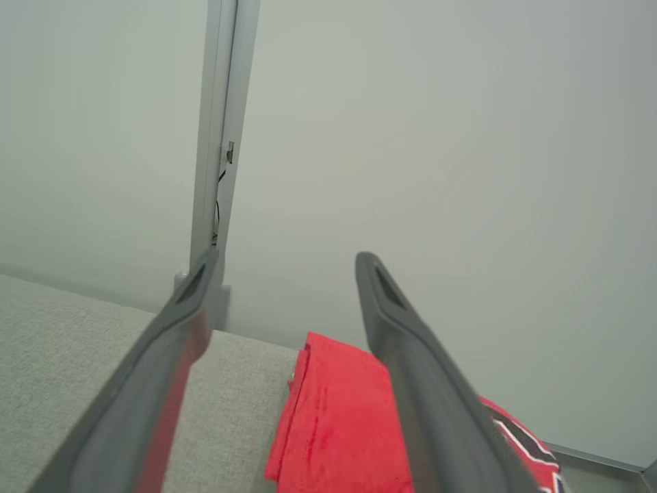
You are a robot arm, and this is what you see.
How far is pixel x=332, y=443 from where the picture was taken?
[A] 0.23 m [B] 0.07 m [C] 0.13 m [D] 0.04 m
A
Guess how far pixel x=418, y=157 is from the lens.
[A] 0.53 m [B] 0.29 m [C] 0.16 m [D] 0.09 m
A
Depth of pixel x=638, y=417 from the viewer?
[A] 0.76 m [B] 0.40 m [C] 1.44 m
A
